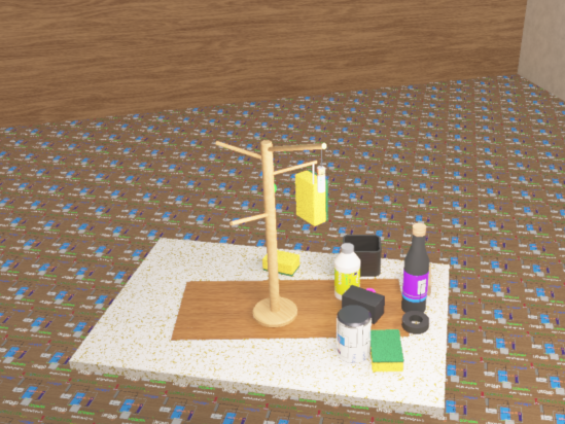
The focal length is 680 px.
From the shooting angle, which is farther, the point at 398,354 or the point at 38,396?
the point at 38,396

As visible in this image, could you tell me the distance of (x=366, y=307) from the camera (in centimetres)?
158.1

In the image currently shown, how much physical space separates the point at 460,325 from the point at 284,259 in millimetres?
1228

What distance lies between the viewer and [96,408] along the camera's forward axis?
2.43 meters

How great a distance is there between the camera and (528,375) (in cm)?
246.0

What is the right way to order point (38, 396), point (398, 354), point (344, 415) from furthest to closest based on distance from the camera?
point (38, 396) > point (344, 415) > point (398, 354)

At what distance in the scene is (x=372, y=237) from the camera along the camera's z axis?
5.919 ft

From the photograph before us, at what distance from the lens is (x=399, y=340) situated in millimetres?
1494

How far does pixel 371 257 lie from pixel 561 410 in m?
1.09

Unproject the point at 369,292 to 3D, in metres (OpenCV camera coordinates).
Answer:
(0.209, 0.194, 1.613)

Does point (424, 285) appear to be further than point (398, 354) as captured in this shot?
Yes

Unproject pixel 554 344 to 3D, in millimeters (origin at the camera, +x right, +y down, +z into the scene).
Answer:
(1065, 520, 2599)

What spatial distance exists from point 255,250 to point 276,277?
329 mm

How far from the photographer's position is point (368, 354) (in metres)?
1.49

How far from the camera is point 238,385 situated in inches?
57.45

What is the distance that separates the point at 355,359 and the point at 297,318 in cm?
20.7

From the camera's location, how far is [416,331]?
155.1 cm
